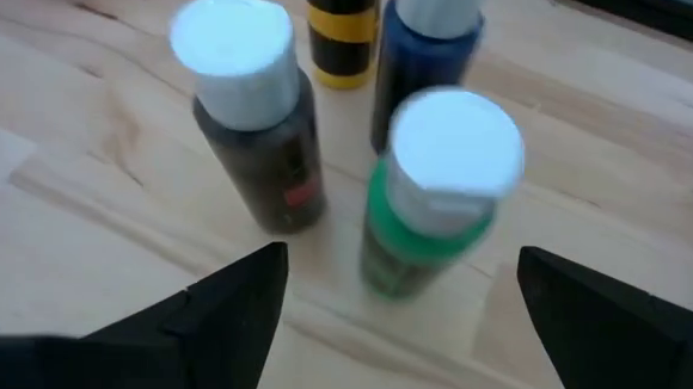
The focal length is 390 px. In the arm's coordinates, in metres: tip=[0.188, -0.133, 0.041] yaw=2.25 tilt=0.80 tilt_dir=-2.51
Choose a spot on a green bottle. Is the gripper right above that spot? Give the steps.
Green bottle: at (449, 167)
Spot straight below the gripper: (407, 259)
Gap right in the picture ≈ 0.003 m
Gap up in the picture ≈ 0.005 m
Picture right, in the arm's axes = (cos(yaw), sin(yaw)) = (cos(2.25), sin(2.25)) = (-0.628, 0.778)
Picture up, in the arm's axes = (-sin(yaw), cos(yaw)) = (-0.778, -0.628)
Move = gap right × picture right + gap up × picture up = 0.003 × (-0.628, 0.778) + 0.005 × (-0.778, -0.628) = (-0.006, -0.001) m
Target = tip + move = (0.188, -0.133) + (-0.006, -0.001) = (0.182, -0.134) m
Distance to move = √((-0.006)² + (-0.001)²) = 0.006 m
Lined up (within 0.02 m)? 0.006 < 0.02, so yes
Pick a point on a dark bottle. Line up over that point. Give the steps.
Dark bottle: at (232, 37)
Spot straight below the gripper: (407, 259)
Gap right in the picture ≈ -0.043 m
Gap up in the picture ≈ 0.039 m
Picture right, in the arm's axes = (cos(yaw), sin(yaw)) = (cos(2.25), sin(2.25)) = (-0.628, 0.778)
Picture up, in the arm's axes = (-sin(yaw), cos(yaw)) = (-0.778, -0.628)
Move = gap right × picture right + gap up × picture up = -0.043 × (-0.628, 0.778) + 0.039 × (-0.778, -0.628) = (-0.003, -0.058) m
Target = tip + move = (0.188, -0.133) + (-0.003, -0.058) = (0.185, -0.191) m
Distance to move = √((-0.003)² + (-0.058)²) = 0.058 m
Already lined up (within 0.02 m)? 0.058 ≥ 0.02, so no
